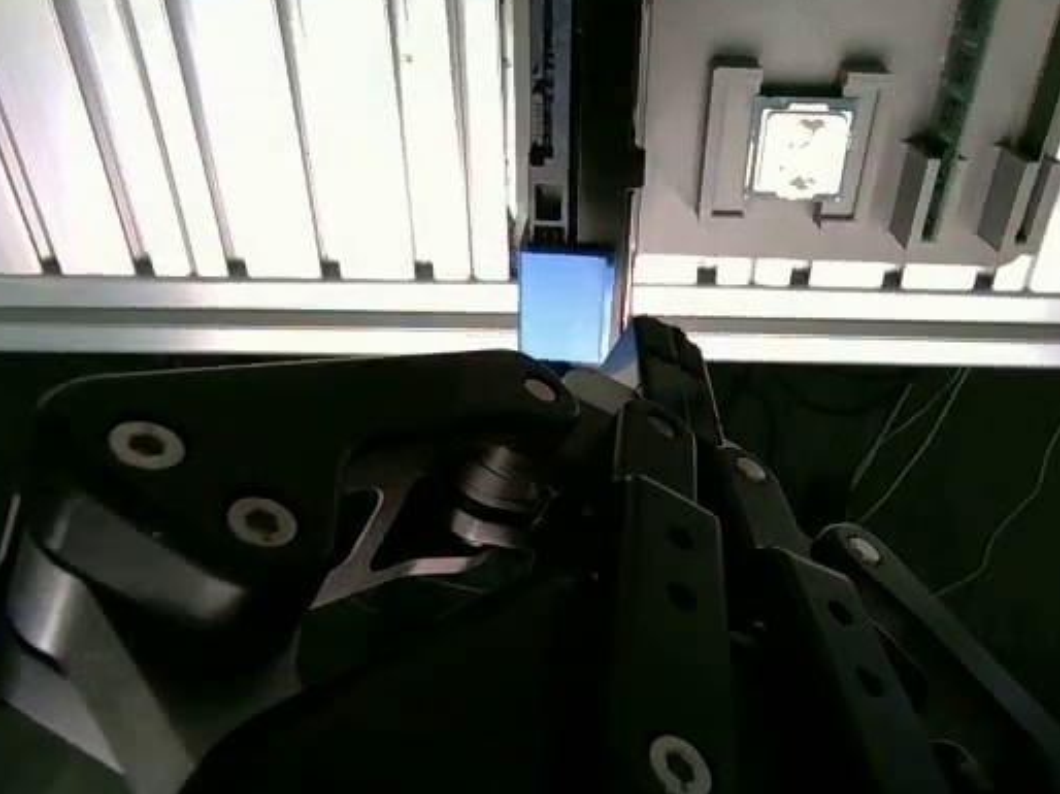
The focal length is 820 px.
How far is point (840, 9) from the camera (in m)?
0.281
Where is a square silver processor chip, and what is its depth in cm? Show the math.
Pixel: (801, 135)
Edge pixels: (797, 198), (805, 99)
Span in the image = √((805 − 797)² + (198 − 99)²) = 99 px
Physical span ≈ 3.5 cm
Distance = focal length × physical span / span in the image = 820 × 3.5 / 99 = 29.0 cm
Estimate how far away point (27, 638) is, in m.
0.076
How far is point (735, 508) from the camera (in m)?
0.117
